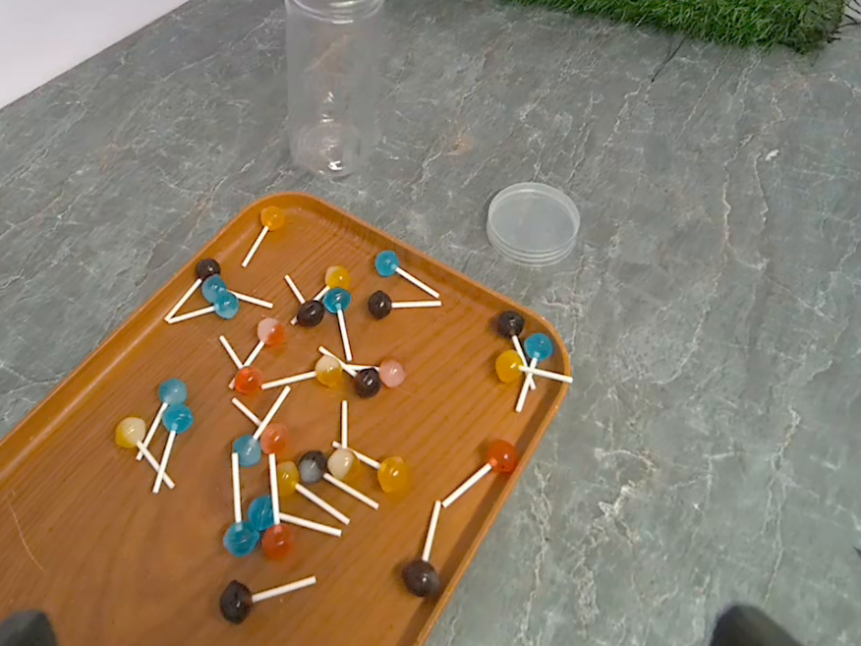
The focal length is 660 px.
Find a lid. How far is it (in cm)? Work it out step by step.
Location: (531, 210)
Opposite edges: (487, 216), (577, 230)
Size in the image = √((577 − 487)² + (230 − 216)²) = 91 px
True size ≈ 5.5 cm
Distance = focal length × true size / size in the image = 660 × 5.5 / 91 = 39.9 cm
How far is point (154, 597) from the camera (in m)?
0.295
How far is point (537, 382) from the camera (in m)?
0.346
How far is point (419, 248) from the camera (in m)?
0.411
